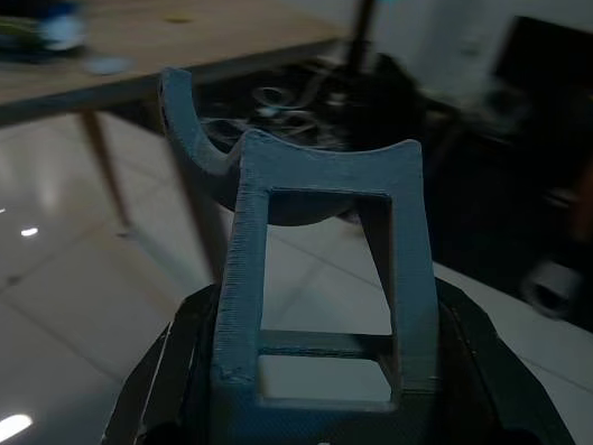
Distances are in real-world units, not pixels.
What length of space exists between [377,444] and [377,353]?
0.050 ft

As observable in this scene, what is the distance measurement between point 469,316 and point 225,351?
0.140 feet

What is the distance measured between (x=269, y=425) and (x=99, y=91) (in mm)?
292

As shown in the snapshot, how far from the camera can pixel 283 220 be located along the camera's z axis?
9.5 centimetres

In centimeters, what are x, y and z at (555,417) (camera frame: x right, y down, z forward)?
(3.7, 2.8, 6.6)

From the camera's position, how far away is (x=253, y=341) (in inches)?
3.04

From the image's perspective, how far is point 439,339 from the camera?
8.2 cm

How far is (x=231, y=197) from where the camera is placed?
98 millimetres

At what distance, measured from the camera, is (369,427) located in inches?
3.00

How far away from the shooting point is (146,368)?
0.240 feet

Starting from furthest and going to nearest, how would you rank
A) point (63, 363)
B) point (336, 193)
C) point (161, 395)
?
1. point (63, 363)
2. point (336, 193)
3. point (161, 395)

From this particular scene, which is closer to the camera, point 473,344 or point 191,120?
point 473,344

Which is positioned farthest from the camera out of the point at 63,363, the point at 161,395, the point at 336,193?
the point at 63,363

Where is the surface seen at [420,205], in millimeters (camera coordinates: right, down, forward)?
(24, -3, 89)

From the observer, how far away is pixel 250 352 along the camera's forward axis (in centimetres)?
7.7

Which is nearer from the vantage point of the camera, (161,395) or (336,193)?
(161,395)

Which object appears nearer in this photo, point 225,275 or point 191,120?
point 225,275

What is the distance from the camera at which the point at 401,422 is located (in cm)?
7.6

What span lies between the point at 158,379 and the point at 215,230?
1.793ft

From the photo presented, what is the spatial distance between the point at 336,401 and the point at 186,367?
0.026 m

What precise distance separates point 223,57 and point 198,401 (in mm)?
346

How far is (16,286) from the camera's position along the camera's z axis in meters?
1.049

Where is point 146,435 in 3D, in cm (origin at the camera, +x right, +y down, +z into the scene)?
(-2.1, 2.9, 6.2)
